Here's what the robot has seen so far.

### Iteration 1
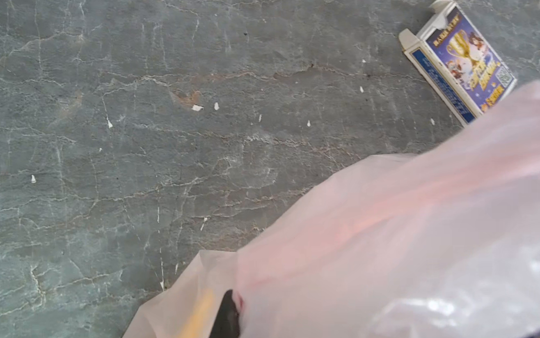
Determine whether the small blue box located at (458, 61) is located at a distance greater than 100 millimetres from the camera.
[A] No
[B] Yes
[B] Yes
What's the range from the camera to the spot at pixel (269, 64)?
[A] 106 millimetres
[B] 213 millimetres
[B] 213 millimetres
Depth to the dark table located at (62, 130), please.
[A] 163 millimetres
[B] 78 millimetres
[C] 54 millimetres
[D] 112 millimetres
[A] 163 millimetres
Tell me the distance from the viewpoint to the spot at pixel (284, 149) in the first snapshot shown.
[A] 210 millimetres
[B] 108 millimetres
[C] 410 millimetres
[A] 210 millimetres

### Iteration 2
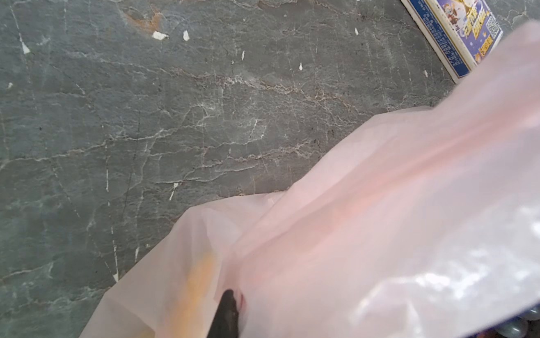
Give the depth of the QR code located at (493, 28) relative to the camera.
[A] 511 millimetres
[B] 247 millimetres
[B] 247 millimetres
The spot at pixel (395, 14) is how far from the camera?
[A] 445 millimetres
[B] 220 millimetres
[B] 220 millimetres
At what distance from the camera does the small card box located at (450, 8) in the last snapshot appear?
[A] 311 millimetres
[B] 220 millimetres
[B] 220 millimetres
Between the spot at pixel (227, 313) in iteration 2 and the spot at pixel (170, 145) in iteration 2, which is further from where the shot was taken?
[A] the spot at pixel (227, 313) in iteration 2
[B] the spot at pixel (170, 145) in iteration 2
[B] the spot at pixel (170, 145) in iteration 2
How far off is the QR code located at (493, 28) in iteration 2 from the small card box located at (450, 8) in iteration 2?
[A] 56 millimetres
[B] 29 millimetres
[A] 56 millimetres
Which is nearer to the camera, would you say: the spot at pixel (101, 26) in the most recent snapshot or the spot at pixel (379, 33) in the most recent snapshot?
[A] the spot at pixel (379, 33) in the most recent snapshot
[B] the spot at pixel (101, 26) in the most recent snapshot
[B] the spot at pixel (101, 26) in the most recent snapshot
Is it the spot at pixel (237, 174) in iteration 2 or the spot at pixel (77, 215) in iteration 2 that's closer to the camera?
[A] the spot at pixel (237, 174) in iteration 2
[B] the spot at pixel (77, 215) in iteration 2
[B] the spot at pixel (77, 215) in iteration 2
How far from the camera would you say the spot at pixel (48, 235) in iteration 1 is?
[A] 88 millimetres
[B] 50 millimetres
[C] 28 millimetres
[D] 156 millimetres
[D] 156 millimetres
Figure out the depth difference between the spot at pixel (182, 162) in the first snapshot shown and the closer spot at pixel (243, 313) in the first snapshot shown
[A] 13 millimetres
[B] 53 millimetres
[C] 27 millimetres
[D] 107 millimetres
[D] 107 millimetres
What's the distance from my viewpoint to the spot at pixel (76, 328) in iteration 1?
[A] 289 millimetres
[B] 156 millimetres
[B] 156 millimetres
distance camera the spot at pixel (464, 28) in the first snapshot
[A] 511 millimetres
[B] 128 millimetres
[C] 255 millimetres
[C] 255 millimetres
